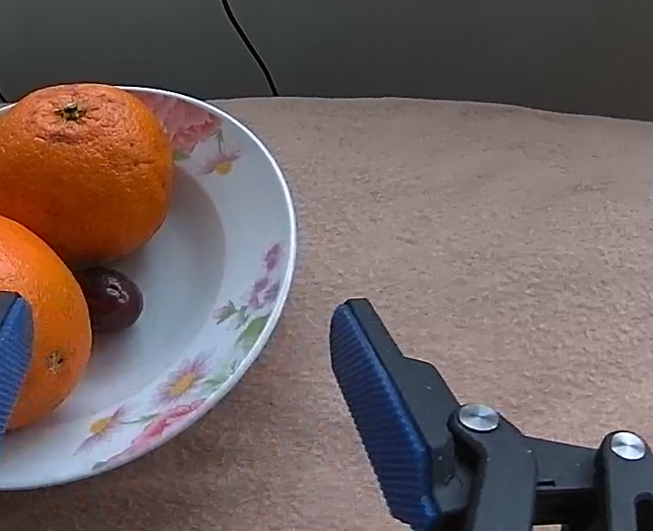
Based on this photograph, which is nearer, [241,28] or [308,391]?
[308,391]

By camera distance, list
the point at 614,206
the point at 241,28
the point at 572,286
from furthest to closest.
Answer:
the point at 241,28
the point at 614,206
the point at 572,286

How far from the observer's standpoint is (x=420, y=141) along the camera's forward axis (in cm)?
25.1

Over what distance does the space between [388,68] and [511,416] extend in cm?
30.2

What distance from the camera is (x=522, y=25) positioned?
14.58 inches

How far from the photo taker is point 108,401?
0.152 m

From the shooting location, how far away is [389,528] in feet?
0.486

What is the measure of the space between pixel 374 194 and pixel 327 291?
0.052 meters

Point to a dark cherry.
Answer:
(115, 298)

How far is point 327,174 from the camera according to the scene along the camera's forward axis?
23.7 centimetres

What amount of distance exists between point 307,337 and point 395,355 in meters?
0.089

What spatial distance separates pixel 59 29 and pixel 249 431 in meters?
0.369

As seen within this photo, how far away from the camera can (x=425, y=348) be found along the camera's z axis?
186 mm

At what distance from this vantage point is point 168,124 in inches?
8.63

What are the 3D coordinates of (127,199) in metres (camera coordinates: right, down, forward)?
(-0.064, -0.021, 0.171)

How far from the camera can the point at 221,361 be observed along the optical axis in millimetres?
151

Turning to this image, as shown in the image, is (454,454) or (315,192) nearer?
(454,454)

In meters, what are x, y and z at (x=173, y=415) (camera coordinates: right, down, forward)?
(-0.037, 0.040, 0.137)

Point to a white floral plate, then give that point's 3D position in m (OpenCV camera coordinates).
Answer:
(247, 224), at (-0.027, -0.014, 0.188)

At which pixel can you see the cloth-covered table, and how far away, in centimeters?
(535, 270), 20.6 centimeters
